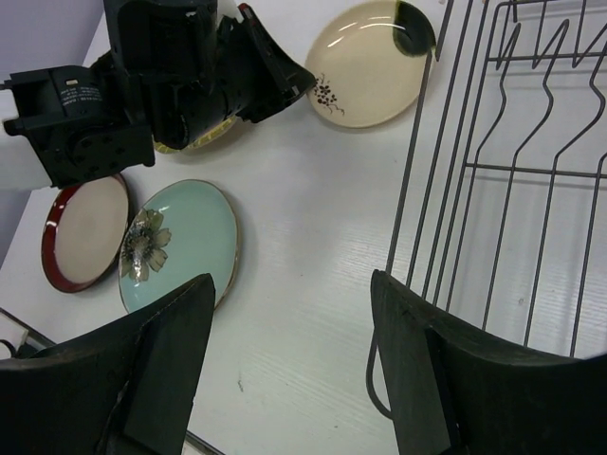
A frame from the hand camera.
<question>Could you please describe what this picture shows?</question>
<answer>The picture shows a black robotic gripper above a white table on which several plates lie beside a dark wire rack.</answer>
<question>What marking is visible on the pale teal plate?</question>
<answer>The plate bears a large flower design near its edge.</answer>
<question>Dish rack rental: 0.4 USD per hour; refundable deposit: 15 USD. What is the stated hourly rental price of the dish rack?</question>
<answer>The stated rental price is 0.4 USD per hour.</answer>
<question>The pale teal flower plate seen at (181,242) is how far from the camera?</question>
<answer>~0.492 m.</answer>
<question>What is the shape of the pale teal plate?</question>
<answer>Round.</answer>
